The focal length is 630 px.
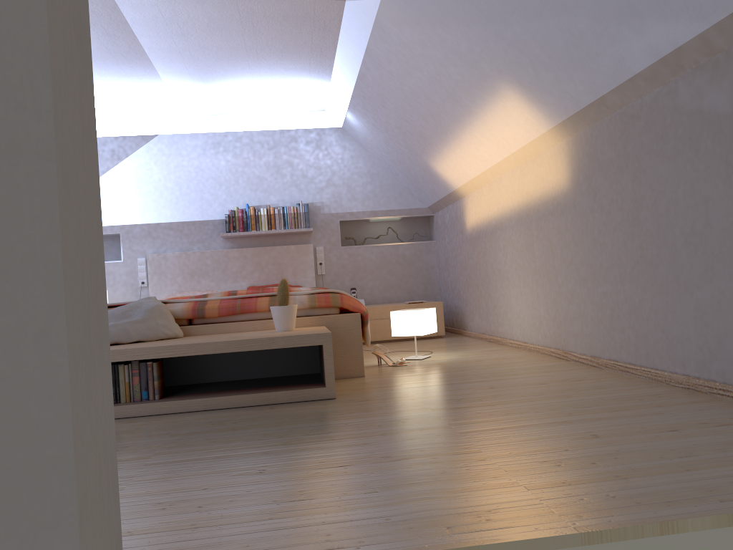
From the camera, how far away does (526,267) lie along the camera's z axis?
13.9 feet

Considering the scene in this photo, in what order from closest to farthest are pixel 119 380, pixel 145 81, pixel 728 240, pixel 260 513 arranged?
1. pixel 260 513
2. pixel 728 240
3. pixel 119 380
4. pixel 145 81

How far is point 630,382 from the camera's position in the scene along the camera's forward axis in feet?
9.16

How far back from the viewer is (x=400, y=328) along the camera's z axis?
421 centimetres

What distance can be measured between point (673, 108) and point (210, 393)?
2.35m

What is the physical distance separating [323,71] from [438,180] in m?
1.38

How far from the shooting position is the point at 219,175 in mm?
6501

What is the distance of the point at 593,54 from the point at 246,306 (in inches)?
86.0

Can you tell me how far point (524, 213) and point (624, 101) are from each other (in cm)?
139

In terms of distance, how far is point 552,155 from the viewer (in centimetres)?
371

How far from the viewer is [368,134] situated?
6199mm

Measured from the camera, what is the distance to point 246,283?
640 centimetres

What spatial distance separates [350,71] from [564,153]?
225 centimetres

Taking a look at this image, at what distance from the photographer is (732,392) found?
228cm

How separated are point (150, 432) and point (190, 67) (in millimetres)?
3583

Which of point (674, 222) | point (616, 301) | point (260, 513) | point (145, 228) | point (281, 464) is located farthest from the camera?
point (145, 228)

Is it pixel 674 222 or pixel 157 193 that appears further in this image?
pixel 157 193

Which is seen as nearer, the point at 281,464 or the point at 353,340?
the point at 281,464

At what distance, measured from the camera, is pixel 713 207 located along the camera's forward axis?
2347 mm

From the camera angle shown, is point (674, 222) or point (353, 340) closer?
point (674, 222)

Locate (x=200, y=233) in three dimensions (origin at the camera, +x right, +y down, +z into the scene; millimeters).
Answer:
(-1686, -419, 6458)

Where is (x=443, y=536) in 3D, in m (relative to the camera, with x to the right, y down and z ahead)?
(0.15, 0.51, 1.24)

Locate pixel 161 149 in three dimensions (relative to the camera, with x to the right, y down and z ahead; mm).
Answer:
(-2081, -1275, 6440)
